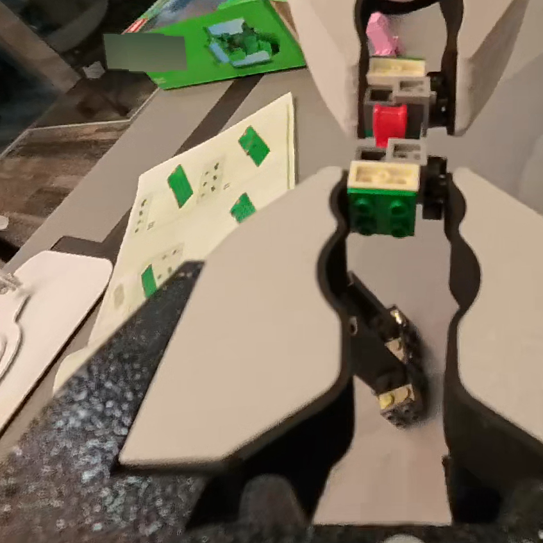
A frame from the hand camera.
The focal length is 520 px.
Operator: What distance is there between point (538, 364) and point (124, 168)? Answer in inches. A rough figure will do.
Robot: 23
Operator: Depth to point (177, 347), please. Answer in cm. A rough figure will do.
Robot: 9
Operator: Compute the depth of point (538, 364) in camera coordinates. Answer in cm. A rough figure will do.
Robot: 7
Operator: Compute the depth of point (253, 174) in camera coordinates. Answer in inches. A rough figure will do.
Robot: 17
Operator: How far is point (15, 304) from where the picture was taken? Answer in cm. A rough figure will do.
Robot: 53
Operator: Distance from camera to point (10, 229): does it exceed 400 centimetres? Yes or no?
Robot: No
